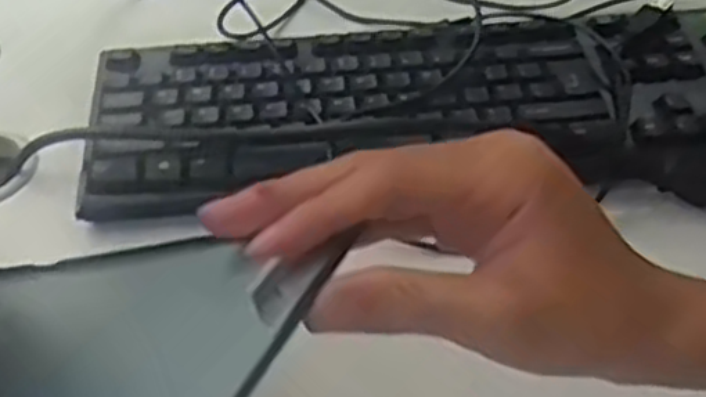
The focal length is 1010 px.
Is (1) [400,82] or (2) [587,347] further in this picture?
(1) [400,82]

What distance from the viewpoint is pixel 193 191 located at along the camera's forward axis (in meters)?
0.534

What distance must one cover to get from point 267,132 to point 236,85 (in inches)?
2.15

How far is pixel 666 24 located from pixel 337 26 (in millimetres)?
214

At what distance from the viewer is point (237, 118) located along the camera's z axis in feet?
1.840

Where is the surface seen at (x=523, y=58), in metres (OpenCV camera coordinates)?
(0.101, -0.083, 0.595)

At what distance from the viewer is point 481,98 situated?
1.877 ft

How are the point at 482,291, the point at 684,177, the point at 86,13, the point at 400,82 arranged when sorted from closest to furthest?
the point at 482,291
the point at 684,177
the point at 400,82
the point at 86,13

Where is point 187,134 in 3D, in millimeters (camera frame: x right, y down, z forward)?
(-89, -34, 551)

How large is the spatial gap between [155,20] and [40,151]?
157 millimetres

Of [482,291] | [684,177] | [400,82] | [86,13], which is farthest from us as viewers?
[86,13]

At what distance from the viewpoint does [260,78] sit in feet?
1.939

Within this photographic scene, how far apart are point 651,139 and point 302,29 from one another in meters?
0.260

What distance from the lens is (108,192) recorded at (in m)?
0.535

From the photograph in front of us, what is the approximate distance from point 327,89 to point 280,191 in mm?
255

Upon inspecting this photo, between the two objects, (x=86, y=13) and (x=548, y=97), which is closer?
(x=548, y=97)

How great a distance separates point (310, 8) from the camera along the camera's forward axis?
27.45 inches

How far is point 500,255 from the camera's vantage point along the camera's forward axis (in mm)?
323

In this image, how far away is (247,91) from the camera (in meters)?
0.583

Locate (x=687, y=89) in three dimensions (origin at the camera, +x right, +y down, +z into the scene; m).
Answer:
(0.190, -0.062, 0.570)

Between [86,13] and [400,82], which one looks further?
[86,13]

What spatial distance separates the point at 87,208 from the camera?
53.3 centimetres

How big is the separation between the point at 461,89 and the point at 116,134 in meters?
0.194
